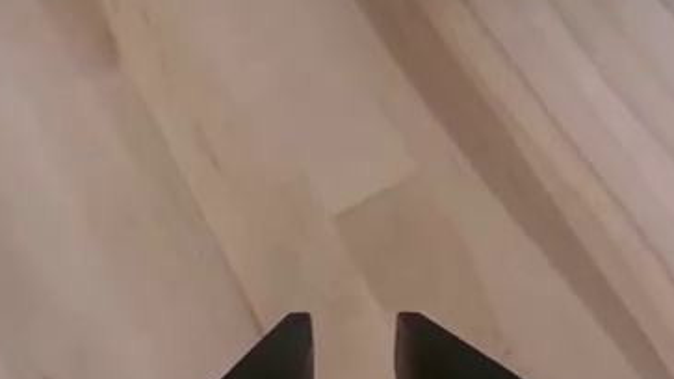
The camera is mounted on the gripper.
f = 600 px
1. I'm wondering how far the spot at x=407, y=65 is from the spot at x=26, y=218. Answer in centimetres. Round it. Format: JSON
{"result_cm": 18}
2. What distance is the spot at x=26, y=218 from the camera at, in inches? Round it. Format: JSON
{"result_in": 9}
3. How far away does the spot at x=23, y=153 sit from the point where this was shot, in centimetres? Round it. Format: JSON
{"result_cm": 25}
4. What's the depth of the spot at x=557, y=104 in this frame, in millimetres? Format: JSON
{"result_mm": 291}
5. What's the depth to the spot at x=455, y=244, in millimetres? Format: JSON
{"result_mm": 258}
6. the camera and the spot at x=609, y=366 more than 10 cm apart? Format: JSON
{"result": true}
